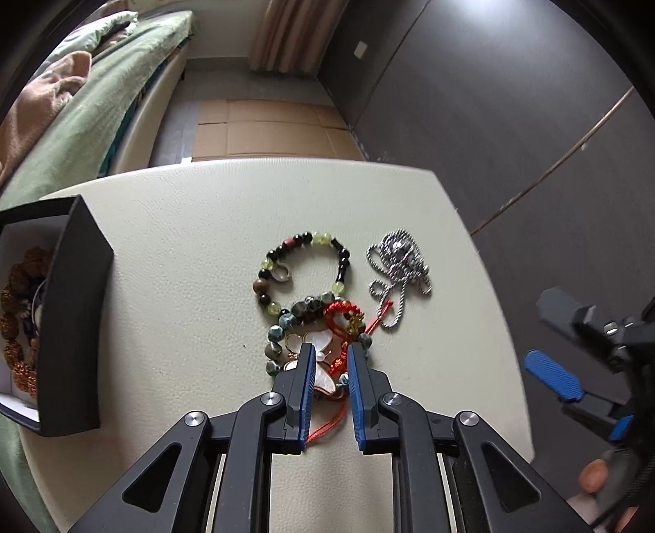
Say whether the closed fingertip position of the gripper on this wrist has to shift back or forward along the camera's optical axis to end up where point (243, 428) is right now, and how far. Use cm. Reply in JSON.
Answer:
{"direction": "back", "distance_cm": 7.0}

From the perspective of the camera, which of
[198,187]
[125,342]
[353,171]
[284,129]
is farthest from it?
[284,129]

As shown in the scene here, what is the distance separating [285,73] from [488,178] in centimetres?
133.7

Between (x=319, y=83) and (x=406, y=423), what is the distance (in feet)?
5.599

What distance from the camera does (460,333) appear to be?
188 mm

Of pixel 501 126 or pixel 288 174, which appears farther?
pixel 501 126

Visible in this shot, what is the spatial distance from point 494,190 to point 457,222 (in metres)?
0.396

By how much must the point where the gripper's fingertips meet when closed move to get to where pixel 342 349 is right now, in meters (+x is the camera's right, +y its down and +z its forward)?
(0.008, 0.004, 0.018)

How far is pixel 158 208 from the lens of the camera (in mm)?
145

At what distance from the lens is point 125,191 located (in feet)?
0.455

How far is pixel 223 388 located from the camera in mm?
121

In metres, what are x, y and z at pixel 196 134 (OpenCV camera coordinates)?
(-0.507, -0.575, 0.739)

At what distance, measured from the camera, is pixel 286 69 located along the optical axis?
1030mm

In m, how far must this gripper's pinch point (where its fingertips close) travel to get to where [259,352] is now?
0.040

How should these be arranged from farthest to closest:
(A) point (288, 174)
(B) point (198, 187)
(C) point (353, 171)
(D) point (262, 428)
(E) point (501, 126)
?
(E) point (501, 126)
(C) point (353, 171)
(A) point (288, 174)
(B) point (198, 187)
(D) point (262, 428)

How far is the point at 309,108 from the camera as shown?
39.85 inches

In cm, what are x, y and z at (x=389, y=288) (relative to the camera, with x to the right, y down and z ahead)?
(4.3, 0.3, 17.9)

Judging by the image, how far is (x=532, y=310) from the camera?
438 millimetres

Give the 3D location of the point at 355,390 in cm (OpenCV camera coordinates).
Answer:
(1.0, 3.9, 8.8)

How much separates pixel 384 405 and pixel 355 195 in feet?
0.577

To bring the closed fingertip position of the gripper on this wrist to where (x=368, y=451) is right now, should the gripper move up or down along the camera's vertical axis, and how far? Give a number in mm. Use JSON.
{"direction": "down", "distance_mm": 17}

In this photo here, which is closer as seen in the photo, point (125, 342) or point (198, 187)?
point (125, 342)

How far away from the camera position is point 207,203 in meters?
0.160

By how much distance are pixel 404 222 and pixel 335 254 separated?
0.081m

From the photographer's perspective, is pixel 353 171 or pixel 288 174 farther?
pixel 353 171

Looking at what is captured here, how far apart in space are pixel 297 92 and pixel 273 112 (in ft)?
1.000

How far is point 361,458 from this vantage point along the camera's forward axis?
128mm
